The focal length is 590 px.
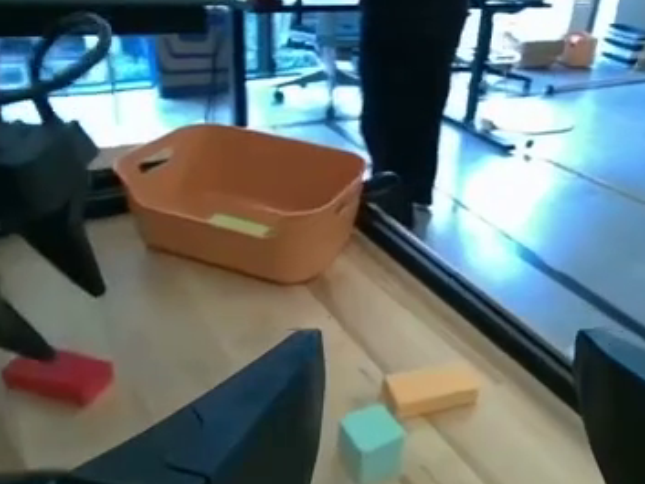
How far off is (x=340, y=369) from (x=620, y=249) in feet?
7.40

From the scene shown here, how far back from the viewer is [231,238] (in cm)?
51.1

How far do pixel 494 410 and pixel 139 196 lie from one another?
0.36 meters

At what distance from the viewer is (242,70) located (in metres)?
2.59

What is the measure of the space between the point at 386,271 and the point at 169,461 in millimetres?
492

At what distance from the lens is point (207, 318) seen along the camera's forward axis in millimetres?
483

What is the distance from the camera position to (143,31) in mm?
951

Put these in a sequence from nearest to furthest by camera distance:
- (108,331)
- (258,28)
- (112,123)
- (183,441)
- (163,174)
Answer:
(183,441) < (108,331) < (163,174) < (112,123) < (258,28)

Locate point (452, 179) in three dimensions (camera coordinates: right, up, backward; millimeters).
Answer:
(640, 303, -2874)

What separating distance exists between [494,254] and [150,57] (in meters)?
2.25

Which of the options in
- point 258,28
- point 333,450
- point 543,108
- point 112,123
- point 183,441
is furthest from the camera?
point 543,108

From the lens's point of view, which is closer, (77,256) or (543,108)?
(77,256)

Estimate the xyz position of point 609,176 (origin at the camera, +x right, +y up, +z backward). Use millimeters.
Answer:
(1506, 347, -2967)

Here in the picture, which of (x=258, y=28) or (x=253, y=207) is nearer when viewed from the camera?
(x=253, y=207)

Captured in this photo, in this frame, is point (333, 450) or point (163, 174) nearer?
point (333, 450)

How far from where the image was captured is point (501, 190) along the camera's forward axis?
278.8 centimetres

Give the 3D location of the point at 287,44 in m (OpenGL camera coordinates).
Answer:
(-0.192, 1.155, -3.565)

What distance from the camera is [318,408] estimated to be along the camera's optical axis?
0.332 ft

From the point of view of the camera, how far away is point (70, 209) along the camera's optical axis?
404 millimetres

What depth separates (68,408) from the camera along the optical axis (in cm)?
39.9

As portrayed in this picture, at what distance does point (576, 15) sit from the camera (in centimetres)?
458.1

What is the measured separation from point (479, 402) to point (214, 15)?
2.615ft

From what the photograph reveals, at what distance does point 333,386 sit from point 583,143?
3413mm
